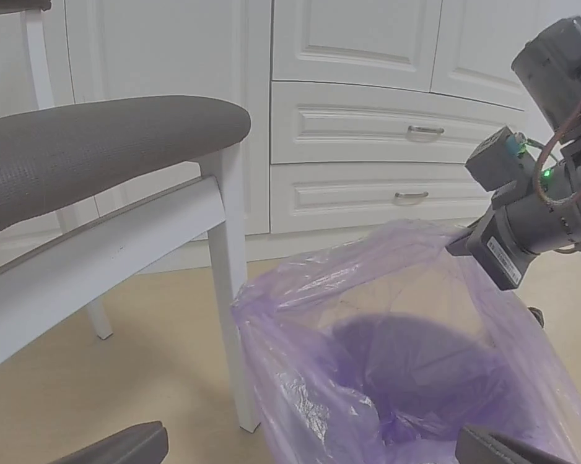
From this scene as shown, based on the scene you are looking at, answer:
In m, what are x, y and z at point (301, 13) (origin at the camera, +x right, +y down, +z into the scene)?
(0.017, -0.450, 0.600)

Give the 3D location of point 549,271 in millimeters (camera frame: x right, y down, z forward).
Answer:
(831, 107, 840)

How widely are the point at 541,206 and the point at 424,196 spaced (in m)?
0.72

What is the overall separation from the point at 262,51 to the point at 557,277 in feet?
3.42

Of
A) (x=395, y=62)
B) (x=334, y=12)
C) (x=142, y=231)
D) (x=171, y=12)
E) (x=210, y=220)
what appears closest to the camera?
(x=142, y=231)

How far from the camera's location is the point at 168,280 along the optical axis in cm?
77.0

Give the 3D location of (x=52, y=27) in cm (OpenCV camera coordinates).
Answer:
(-45.5, -40.5, 48.6)

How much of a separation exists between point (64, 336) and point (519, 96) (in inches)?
52.63

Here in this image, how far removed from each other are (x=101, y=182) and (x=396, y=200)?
2.699 ft

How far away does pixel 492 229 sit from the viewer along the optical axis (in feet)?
0.70

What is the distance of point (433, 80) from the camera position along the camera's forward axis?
72.7 centimetres

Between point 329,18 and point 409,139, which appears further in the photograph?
point 409,139

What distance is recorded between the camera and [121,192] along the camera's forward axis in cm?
67.9

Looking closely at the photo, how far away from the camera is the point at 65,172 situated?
125 millimetres

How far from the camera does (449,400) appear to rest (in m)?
0.30

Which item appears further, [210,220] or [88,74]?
[88,74]

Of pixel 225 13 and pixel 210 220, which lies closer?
pixel 210 220

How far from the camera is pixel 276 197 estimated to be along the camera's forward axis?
0.78 meters

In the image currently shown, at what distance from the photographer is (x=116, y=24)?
52.3cm

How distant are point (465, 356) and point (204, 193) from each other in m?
0.30

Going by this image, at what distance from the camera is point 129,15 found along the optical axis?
0.52 m

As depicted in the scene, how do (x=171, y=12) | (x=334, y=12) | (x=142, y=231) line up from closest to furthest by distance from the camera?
(x=142, y=231) < (x=171, y=12) < (x=334, y=12)

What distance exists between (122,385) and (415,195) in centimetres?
84.3
